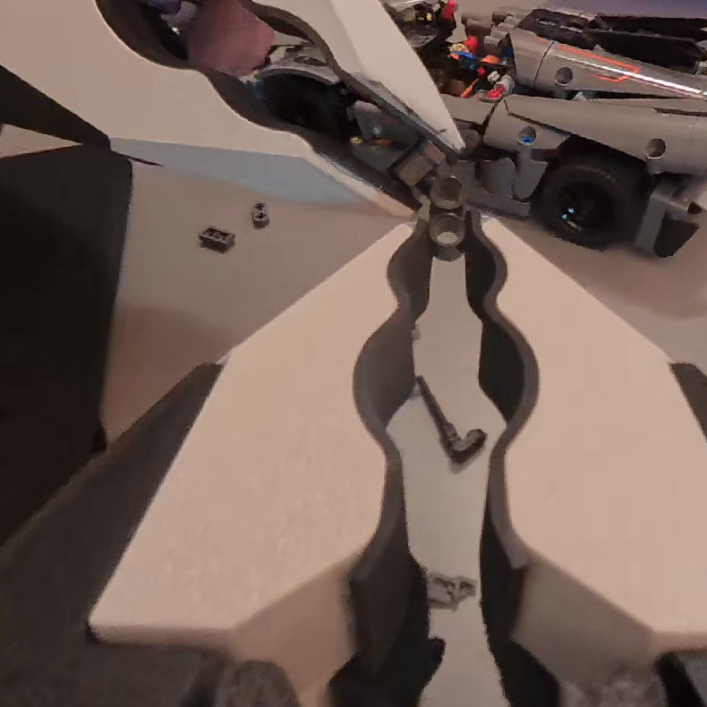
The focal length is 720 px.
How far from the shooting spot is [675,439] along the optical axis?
0.080 metres

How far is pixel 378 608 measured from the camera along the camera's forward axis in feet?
0.248

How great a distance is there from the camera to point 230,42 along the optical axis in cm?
21.5

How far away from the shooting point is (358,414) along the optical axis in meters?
0.088

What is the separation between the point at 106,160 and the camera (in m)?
0.380

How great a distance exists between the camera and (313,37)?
0.140 metres

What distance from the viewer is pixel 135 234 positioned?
367 mm

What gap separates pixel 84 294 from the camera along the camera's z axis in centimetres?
31.9
